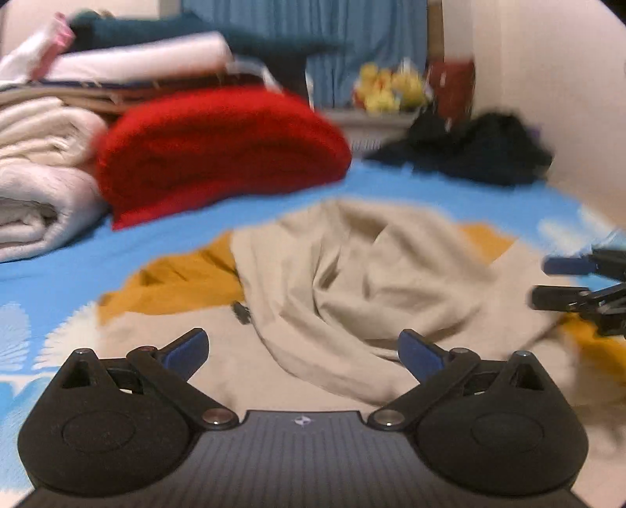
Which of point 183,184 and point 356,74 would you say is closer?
point 183,184

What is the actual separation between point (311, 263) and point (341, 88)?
170.6cm

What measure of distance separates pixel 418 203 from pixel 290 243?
0.371m

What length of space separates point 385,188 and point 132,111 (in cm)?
56.1

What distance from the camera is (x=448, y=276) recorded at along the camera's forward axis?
256mm

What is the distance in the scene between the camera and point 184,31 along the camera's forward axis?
1.724 ft

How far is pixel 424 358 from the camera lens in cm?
10.8

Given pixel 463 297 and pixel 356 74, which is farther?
pixel 356 74

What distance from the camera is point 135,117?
1.397 feet

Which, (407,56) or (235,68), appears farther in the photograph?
(407,56)

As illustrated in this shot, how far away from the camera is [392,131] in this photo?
1099 mm

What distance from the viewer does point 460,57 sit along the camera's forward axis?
115.2cm

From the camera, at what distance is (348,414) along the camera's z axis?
61 mm

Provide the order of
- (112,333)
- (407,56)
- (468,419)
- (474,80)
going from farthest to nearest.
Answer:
(407,56) > (474,80) > (112,333) > (468,419)

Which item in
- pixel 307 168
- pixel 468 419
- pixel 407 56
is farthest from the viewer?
pixel 407 56

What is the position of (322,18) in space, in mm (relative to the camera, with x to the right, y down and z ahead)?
(118, -1492, 1337)

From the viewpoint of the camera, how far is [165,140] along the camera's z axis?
0.463 meters

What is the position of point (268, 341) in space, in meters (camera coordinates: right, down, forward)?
(-0.025, 0.059, 0.207)

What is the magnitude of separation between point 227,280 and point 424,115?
1.069 metres

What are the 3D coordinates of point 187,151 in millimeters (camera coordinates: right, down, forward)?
(-215, -203, 491)

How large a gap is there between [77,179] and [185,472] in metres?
0.644

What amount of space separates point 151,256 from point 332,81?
5.392 feet

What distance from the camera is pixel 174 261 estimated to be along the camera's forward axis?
0.301 metres
